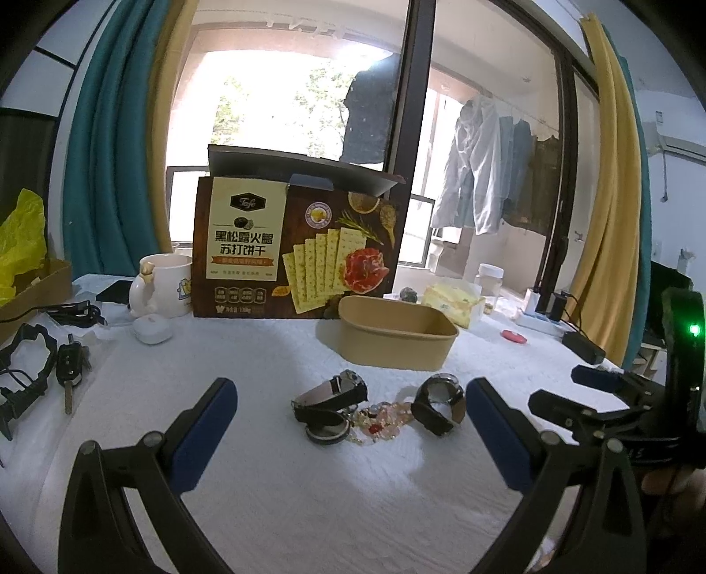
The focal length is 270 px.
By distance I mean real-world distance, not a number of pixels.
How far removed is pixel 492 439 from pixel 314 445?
0.544 feet

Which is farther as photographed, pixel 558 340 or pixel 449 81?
pixel 449 81

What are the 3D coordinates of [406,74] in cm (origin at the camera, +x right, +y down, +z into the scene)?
(16.3, -64.3, 56.1)

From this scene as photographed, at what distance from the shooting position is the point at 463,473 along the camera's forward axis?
186mm

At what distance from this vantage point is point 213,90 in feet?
3.06

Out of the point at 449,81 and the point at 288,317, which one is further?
the point at 449,81

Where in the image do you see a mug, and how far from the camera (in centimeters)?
(166, 285), 32.9 centimeters

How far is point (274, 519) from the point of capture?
0.13 m

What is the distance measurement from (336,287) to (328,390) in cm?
21.9

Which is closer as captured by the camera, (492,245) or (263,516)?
(263,516)

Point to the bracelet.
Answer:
[382, 417]

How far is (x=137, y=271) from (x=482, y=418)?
63.0 centimetres

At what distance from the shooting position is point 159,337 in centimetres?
27.8

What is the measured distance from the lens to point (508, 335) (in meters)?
0.48

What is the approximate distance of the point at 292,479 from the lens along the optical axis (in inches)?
6.56

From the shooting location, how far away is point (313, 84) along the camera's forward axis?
810 mm

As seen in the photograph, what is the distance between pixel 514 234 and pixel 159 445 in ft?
7.11

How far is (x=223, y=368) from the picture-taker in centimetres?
27.5

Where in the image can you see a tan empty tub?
(395,331)

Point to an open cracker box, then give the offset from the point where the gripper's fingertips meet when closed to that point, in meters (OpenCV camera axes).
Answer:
(296, 247), offset (-0.078, -0.113, 0.260)

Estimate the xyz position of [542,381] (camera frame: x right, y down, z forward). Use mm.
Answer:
(302, 126, 332)
